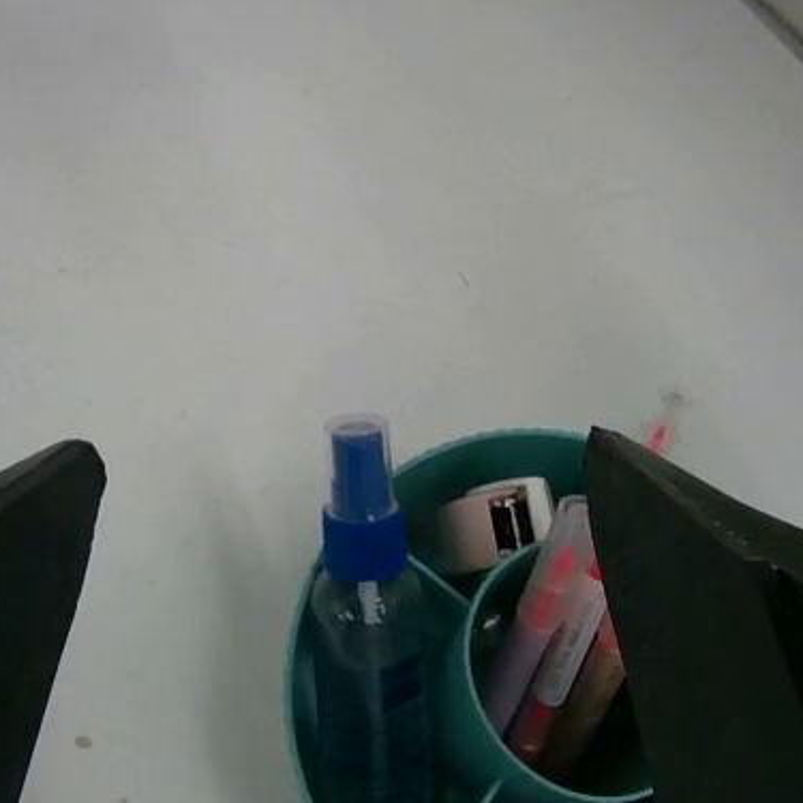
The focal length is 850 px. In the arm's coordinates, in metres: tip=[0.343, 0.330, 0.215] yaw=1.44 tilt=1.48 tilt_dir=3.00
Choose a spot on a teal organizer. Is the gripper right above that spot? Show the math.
Teal organizer: at (491, 799)
Where the gripper would land: (321, 615)
Gap right in the picture ≈ 0.044 m
Gap up in the picture ≈ -0.042 m
Picture right, in the arm's axes = (cos(yaw), sin(yaw)) = (cos(1.44), sin(1.44)) = (0.130, 0.991)
Picture up, in the arm's axes = (-sin(yaw), cos(yaw)) = (-0.991, 0.130)
Move = gap right × picture right + gap up × picture up = 0.044 × (0.130, 0.991) + (-0.042) × (-0.991, 0.130) = (0.047, 0.038) m
Target = tip + move = (0.343, 0.330) + (0.047, 0.038) = (0.390, 0.368) m
Length of the move = √(0.047² + 0.038²) = 0.060 m
Lined up (within 0.02 m)? 0.060 ≥ 0.02, so no
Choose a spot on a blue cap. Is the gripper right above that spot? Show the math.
Blue cap: at (362, 523)
Where the gripper would land: (321, 615)
Gap right in the picture ≈ 0.010 m
Gap up in the picture ≈ 0.018 m
Picture right, in the arm's axes = (cos(yaw), sin(yaw)) = (cos(1.44), sin(1.44)) = (0.130, 0.991)
Picture up, in the arm's axes = (-sin(yaw), cos(yaw)) = (-0.991, 0.130)
Move = gap right × picture right + gap up × picture up = 0.010 × (0.130, 0.991) + 0.018 × (-0.991, 0.130) = (-0.017, 0.012) m
Target = tip + move = (0.343, 0.330) + (-0.017, 0.012) = (0.326, 0.342) m
Length of the move = √((-0.017)² + 0.012²) = 0.021 m
Lined up (within 0.02 m)? 0.021 ≥ 0.02, so no
